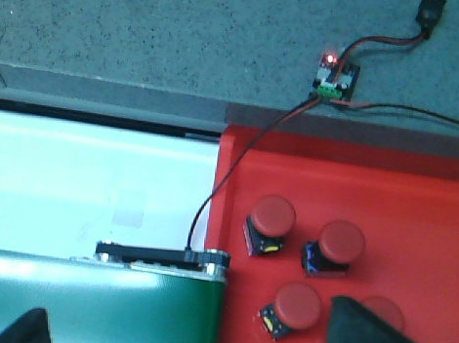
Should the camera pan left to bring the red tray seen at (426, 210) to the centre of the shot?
No
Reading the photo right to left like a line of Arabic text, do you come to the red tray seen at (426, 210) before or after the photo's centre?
Before
